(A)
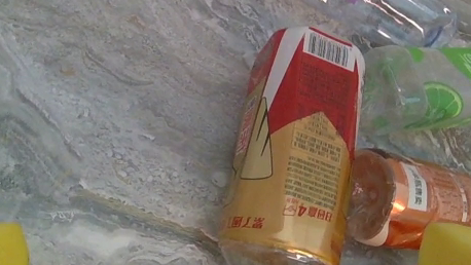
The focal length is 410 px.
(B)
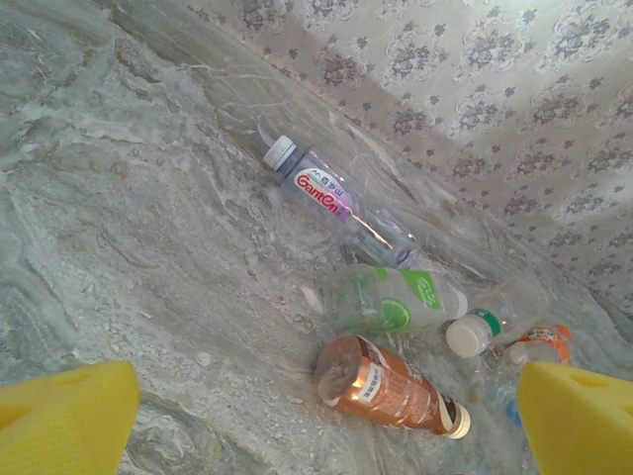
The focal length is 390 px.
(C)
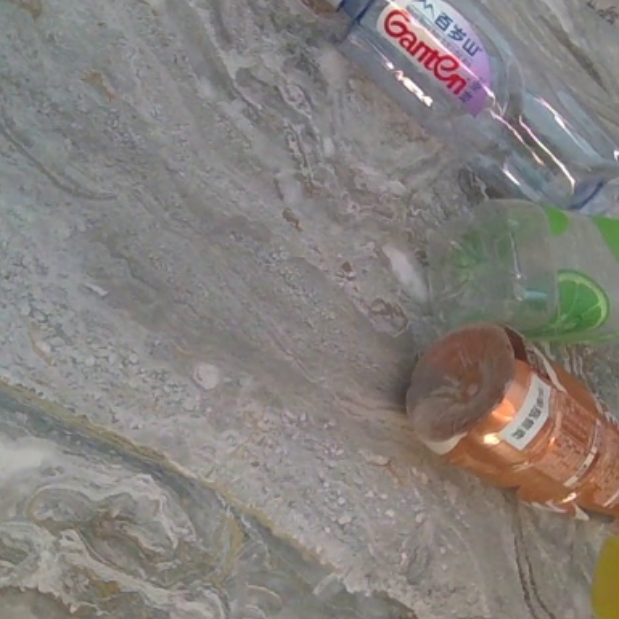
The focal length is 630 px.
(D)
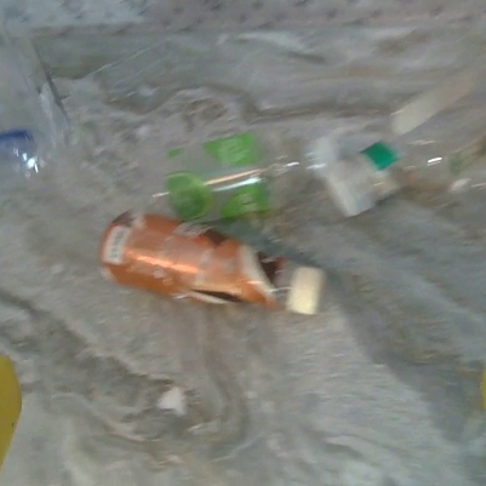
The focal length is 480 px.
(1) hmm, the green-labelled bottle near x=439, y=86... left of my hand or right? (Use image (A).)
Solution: Right
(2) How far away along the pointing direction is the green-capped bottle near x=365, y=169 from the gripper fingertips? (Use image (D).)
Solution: 24.8 cm
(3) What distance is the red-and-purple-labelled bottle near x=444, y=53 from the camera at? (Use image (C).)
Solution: 27.8 cm
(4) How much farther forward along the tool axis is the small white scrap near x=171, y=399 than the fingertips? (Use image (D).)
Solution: 17.0 cm
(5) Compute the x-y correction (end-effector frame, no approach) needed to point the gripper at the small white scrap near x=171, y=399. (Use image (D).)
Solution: Left by 5.2 cm, down by 20.0 cm
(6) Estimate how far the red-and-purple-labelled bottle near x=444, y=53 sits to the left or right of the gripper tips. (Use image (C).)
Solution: Right by 7.1 cm
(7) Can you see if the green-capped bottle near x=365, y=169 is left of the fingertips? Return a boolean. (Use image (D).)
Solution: False
